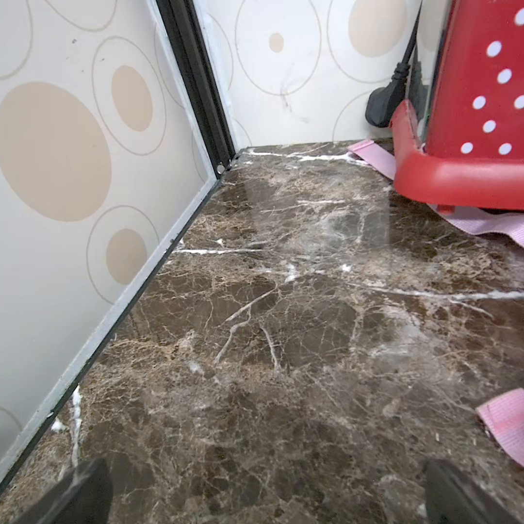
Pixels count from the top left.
Seen from the gripper's frame, the fingertips reach the pink strap seen at x=523, y=236 by moving 16.4cm to the right, 2.3cm up and 13.6cm forward.
